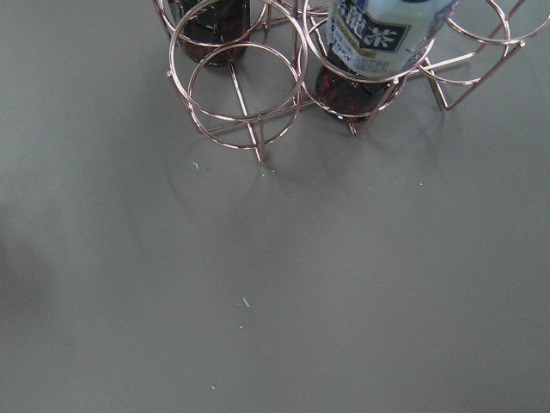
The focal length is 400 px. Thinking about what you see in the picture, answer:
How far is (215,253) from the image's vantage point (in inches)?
13.54

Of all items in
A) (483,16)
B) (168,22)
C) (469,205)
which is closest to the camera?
(168,22)

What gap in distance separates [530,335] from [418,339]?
0.319 ft

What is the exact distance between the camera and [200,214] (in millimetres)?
349

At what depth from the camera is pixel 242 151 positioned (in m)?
0.358

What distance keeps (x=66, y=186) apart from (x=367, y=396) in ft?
1.025

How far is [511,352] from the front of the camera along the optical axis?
336 millimetres

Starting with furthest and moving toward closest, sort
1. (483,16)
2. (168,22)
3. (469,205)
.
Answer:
(483,16) → (469,205) → (168,22)

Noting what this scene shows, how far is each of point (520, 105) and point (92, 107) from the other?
1.290 feet

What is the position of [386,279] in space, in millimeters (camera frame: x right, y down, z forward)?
(95, 60, 343)

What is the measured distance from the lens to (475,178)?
358mm

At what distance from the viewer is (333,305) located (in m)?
0.339

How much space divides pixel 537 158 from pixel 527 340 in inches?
6.33

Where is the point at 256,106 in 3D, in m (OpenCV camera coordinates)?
(-0.017, -0.094, 0.365)

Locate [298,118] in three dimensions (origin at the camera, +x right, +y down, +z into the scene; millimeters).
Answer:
(21, -82, 364)

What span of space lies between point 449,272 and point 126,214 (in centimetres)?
28.4

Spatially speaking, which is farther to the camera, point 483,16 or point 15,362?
point 483,16

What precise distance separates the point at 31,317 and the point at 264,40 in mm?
319

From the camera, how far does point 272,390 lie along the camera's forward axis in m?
0.326

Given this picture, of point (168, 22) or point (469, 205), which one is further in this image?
point (469, 205)

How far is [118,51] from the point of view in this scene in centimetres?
37.1

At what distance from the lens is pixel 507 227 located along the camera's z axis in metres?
0.352
